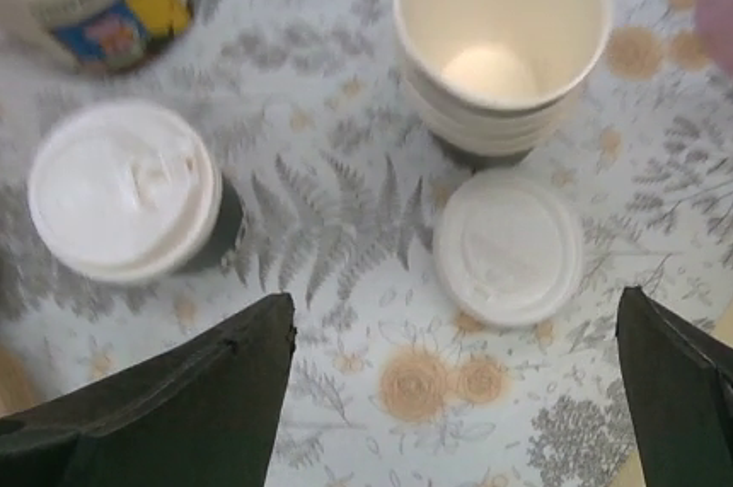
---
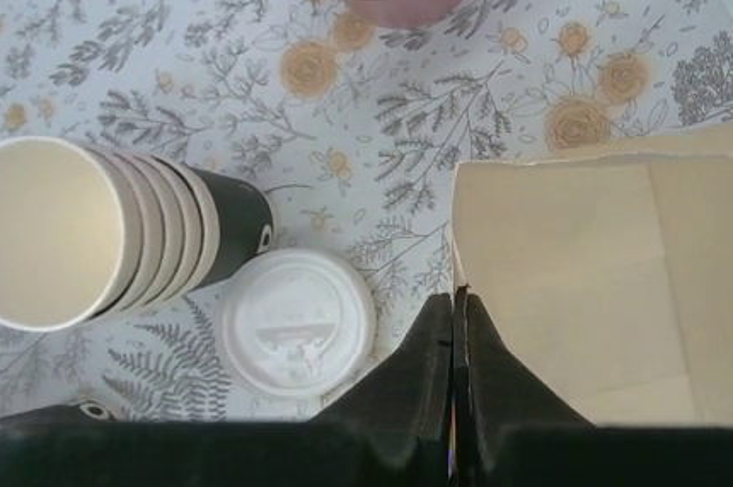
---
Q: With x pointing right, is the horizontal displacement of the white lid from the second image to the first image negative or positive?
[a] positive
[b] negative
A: a
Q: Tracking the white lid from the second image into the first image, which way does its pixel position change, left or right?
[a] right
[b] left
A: a
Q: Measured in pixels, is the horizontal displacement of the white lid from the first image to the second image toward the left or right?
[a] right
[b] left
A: b
